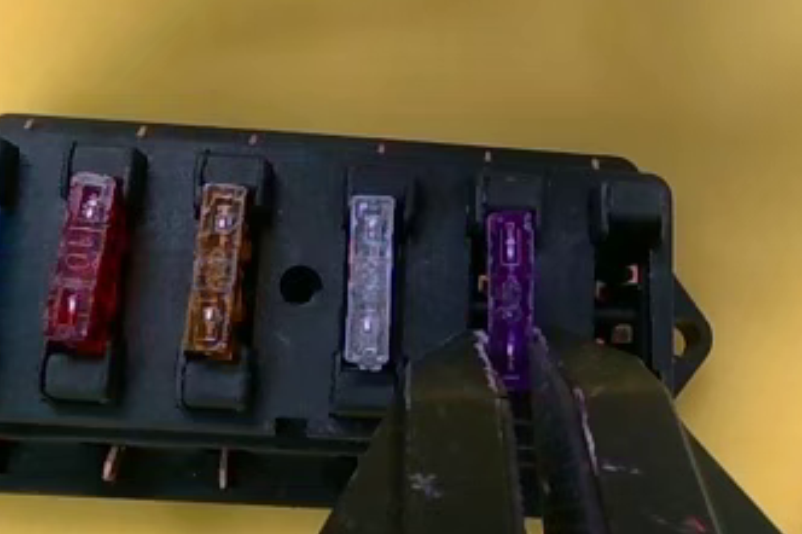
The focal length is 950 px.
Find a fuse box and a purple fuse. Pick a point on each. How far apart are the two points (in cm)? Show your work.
Fuse box: pixel (213, 300), depth: about 10.4 cm
Purple fuse: pixel (508, 228), depth: about 11.0 cm
Gap in the image plane: about 3.4 cm
Depth gap = 11.0 - 10.4 = 0.6 cm
Total distance = sqrt(gap in the image plane^2 + depth gap^2) = sqrt(3.4^2 + 0.6^2) = 3.5 cm
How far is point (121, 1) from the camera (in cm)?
13.6
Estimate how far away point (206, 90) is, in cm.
13.6
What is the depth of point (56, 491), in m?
0.116
